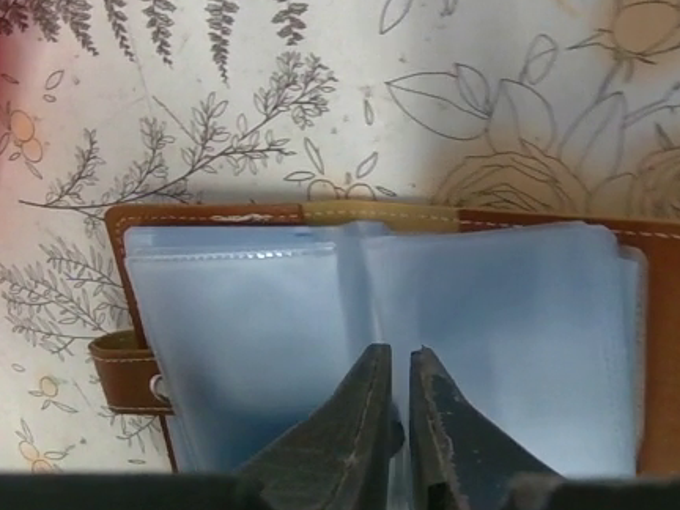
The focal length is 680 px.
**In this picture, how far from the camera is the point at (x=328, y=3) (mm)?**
161 millimeters.

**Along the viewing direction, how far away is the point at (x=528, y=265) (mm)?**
141 millimeters.

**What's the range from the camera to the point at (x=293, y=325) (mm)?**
170 millimeters.

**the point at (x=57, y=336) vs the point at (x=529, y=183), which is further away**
The point at (x=57, y=336).

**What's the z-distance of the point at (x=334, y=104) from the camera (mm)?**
168 millimeters.

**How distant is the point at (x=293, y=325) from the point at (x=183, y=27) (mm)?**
82 millimeters.

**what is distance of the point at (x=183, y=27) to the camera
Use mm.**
181 millimeters.

